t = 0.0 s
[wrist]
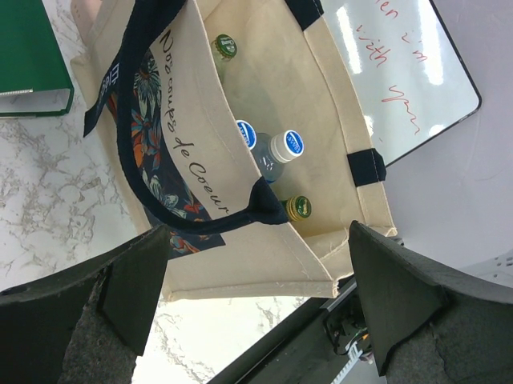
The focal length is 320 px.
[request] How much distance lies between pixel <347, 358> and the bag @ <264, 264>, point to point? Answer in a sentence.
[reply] The direct distance between pixel <347, 358> and the bag @ <264, 264> works out to 458 mm.
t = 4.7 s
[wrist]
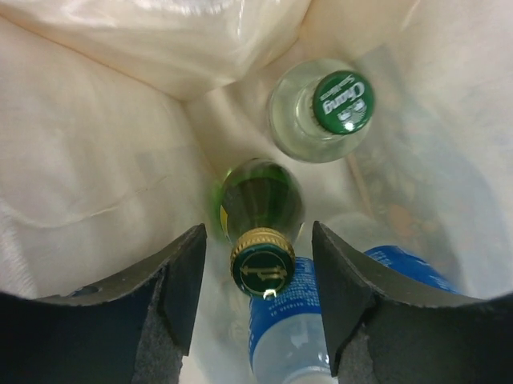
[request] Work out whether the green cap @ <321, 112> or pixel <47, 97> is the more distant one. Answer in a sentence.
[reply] Of the two, the green cap @ <321, 112> and pixel <47, 97>, the farther is the green cap @ <321, 112>.
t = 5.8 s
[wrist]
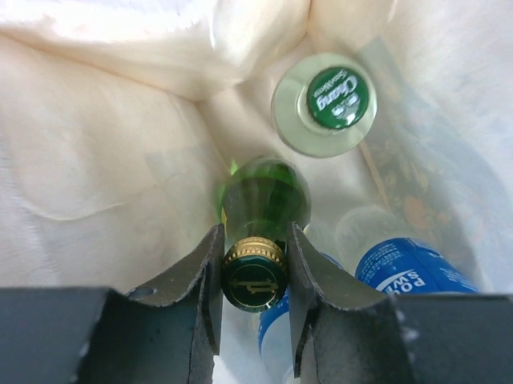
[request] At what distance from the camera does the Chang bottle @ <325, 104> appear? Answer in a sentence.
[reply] The Chang bottle @ <325, 104> lies at roughly 134 mm from the camera.
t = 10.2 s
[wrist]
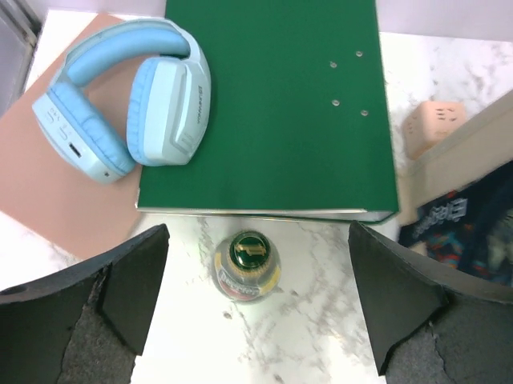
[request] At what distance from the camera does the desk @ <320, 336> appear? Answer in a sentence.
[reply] From where the picture was taken, the desk @ <320, 336> is about 349 mm away.
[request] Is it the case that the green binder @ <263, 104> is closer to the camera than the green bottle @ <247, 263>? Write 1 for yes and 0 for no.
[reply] 0
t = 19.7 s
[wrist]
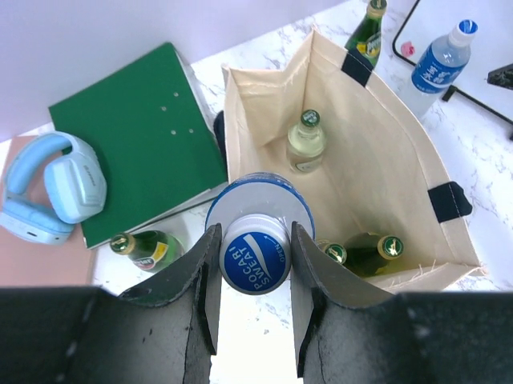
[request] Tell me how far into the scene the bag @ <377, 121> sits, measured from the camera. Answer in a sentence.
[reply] Seen from the camera, the bag @ <377, 121> lies at a depth of 393 mm.
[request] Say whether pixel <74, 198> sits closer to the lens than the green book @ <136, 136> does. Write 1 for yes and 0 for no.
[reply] 1
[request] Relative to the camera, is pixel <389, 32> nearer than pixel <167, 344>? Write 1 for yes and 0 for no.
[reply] 0
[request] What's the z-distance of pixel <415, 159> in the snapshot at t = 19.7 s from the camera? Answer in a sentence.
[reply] Looking through the camera, pixel <415, 159> in the snapshot at t = 19.7 s is about 355 mm away.
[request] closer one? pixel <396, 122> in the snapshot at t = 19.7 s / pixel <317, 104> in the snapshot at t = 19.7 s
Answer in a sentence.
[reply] Comparing pixel <396, 122> in the snapshot at t = 19.7 s and pixel <317, 104> in the snapshot at t = 19.7 s, the smaller distance from the camera belongs to pixel <396, 122> in the snapshot at t = 19.7 s.
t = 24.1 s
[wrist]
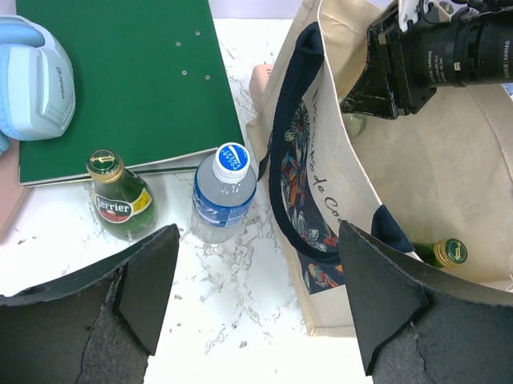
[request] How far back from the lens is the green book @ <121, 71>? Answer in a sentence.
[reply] The depth at the green book @ <121, 71> is 446 mm.
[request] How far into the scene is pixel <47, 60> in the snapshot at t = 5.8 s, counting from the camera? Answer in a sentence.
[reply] Looking through the camera, pixel <47, 60> in the snapshot at t = 5.8 s is about 94 mm away.
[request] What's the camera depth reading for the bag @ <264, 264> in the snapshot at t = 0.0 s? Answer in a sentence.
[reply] Relative to the camera, the bag @ <264, 264> in the snapshot at t = 0.0 s sits at a depth of 271 mm.
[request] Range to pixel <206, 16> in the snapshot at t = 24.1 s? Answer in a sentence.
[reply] Pixel <206, 16> in the snapshot at t = 24.1 s sits 491 mm from the camera.
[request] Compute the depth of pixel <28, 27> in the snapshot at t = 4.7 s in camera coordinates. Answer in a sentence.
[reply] In camera coordinates, pixel <28, 27> in the snapshot at t = 4.7 s has a depth of 80 mm.
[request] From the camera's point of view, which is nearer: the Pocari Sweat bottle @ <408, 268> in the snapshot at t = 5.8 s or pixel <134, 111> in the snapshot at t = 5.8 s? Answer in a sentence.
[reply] Looking at the Pocari Sweat bottle @ <408, 268> in the snapshot at t = 5.8 s and pixel <134, 111> in the snapshot at t = 5.8 s, the camera sits closer to pixel <134, 111> in the snapshot at t = 5.8 s.
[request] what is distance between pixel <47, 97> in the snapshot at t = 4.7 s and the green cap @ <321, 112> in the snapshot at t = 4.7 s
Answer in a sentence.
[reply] Pixel <47, 97> in the snapshot at t = 4.7 s and the green cap @ <321, 112> in the snapshot at t = 4.7 s sit about 97 mm from each other.
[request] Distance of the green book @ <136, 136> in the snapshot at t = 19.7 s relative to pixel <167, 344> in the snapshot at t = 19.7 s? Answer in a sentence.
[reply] Pixel <167, 344> in the snapshot at t = 19.7 s and the green book @ <136, 136> in the snapshot at t = 19.7 s sit about 582 mm from each other.
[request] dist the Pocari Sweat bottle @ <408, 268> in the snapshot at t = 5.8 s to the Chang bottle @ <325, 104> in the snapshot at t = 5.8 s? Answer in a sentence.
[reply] distance from the Pocari Sweat bottle @ <408, 268> in the snapshot at t = 5.8 s to the Chang bottle @ <325, 104> in the snapshot at t = 5.8 s is roughly 109 mm
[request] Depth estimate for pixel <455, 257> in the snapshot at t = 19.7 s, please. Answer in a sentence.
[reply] The camera sees pixel <455, 257> in the snapshot at t = 19.7 s at a depth of 320 mm.
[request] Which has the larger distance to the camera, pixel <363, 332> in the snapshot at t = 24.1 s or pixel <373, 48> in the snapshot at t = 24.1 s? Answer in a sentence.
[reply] Of pixel <363, 332> in the snapshot at t = 24.1 s and pixel <373, 48> in the snapshot at t = 24.1 s, the one sitting further away is pixel <373, 48> in the snapshot at t = 24.1 s.
